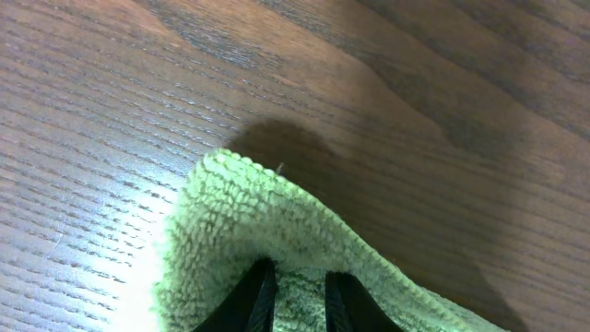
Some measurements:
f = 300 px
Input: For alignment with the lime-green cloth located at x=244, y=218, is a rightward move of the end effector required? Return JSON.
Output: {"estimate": false}
